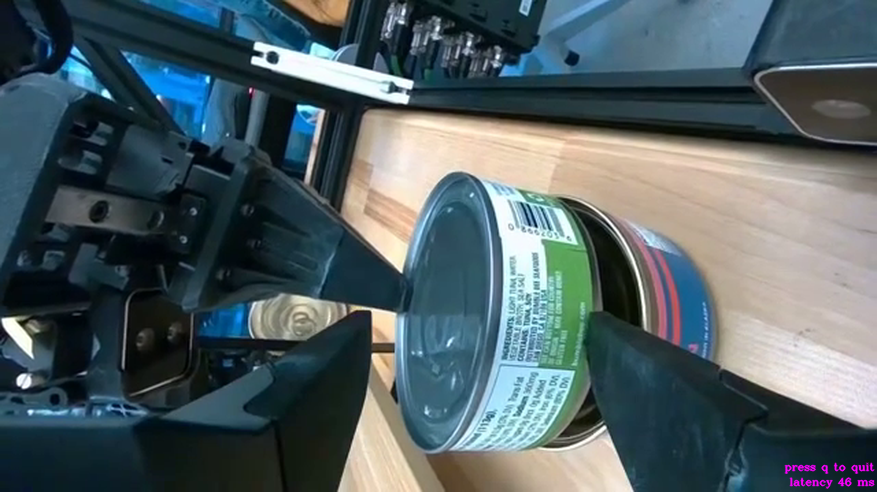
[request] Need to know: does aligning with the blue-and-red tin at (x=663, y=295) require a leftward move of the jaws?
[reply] Nope
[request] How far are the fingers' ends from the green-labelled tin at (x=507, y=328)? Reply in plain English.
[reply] Something like 6 mm.
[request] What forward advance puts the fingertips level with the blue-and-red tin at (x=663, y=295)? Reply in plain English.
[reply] The blue-and-red tin at (x=663, y=295): 25 mm.
